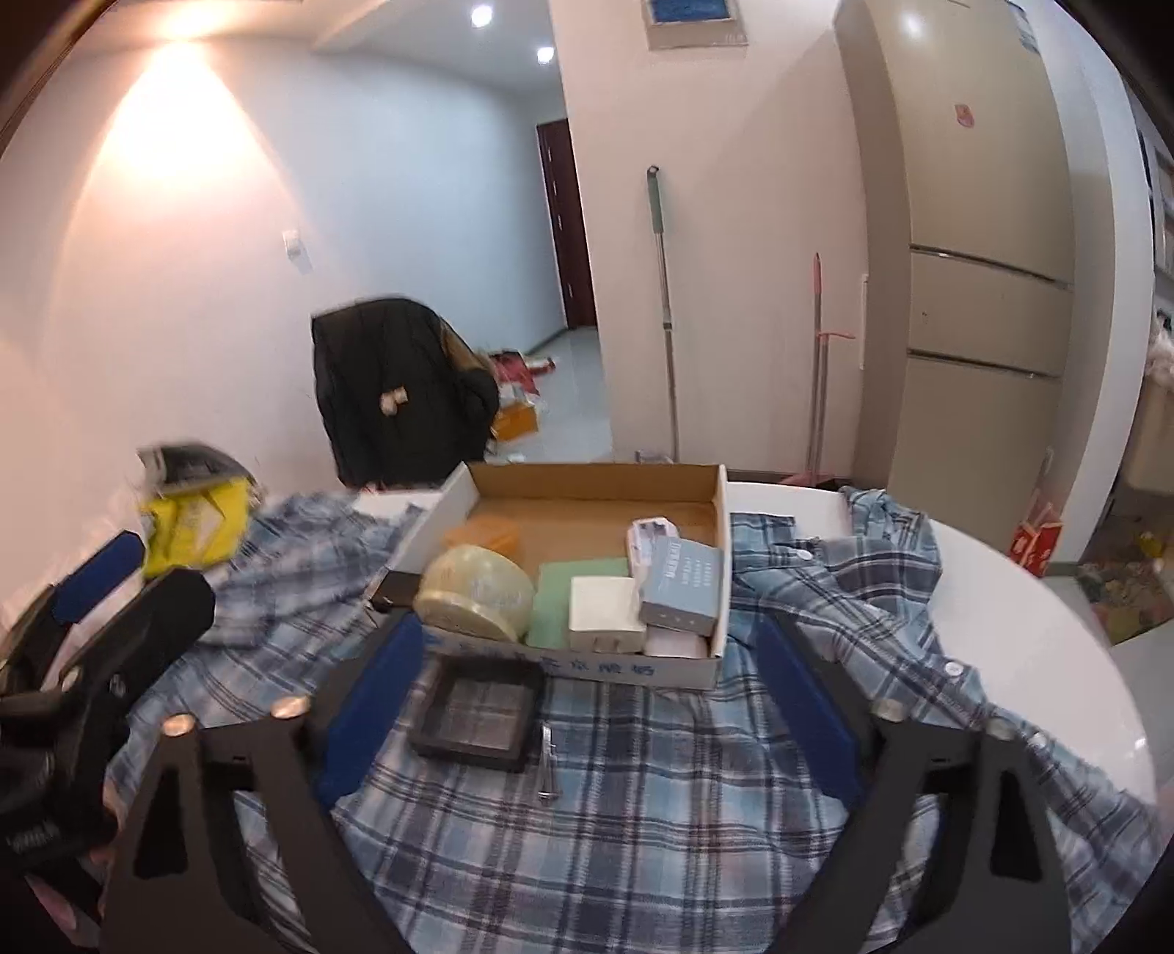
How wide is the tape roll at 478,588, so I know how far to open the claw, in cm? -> ~7.1 centimeters
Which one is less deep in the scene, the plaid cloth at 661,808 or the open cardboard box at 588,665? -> the plaid cloth
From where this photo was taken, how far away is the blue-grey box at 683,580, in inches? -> ~10.7 inches
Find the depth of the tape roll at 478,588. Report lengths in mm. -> ~253 millimeters
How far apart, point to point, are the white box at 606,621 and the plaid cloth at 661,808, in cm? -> ~11.8 centimeters
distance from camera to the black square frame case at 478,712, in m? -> ~0.253 meters
